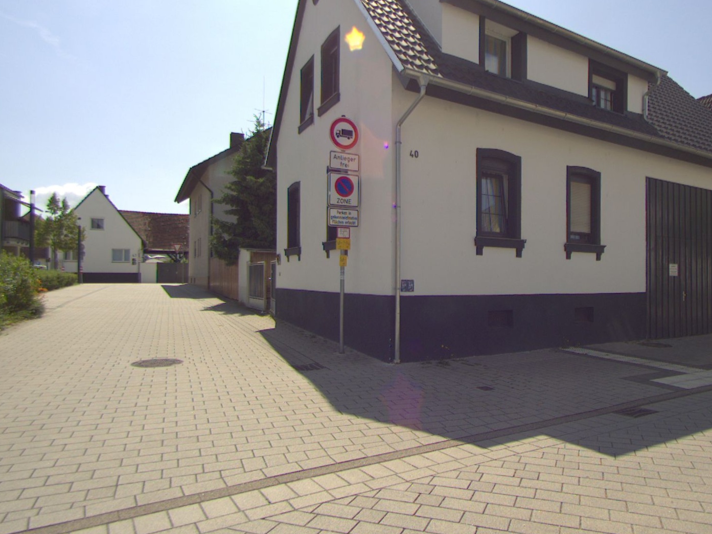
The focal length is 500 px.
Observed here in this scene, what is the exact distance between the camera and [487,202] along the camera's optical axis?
33.4ft

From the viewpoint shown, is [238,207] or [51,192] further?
[51,192]

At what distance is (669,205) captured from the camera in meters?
12.8

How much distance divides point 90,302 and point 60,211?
22.0 metres

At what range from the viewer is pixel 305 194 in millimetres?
12472

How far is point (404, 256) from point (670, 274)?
340 inches

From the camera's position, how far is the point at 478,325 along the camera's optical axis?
9.37 meters

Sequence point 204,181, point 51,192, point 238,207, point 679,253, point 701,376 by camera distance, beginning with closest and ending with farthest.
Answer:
1. point 701,376
2. point 679,253
3. point 238,207
4. point 204,181
5. point 51,192

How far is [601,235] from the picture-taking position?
11.3 metres

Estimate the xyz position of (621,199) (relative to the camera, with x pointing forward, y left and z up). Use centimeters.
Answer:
(1167, -643, 157)

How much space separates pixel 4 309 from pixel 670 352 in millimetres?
16421

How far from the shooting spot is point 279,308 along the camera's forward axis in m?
14.8

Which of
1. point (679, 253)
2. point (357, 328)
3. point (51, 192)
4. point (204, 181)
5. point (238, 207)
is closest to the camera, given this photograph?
point (357, 328)

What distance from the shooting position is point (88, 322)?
13.7 meters

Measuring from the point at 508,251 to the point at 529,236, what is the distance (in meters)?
0.69

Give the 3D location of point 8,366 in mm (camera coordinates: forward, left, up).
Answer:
(8184, 5241, -1454)

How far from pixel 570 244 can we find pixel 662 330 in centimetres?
429

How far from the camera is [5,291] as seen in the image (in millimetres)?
13506

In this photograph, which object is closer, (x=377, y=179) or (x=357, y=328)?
(x=377, y=179)

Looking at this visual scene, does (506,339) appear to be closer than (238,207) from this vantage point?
Yes

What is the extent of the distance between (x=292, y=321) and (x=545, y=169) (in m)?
7.31

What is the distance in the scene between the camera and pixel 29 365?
832 cm

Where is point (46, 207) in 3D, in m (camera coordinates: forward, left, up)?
(37.33, 21.49, 3.98)
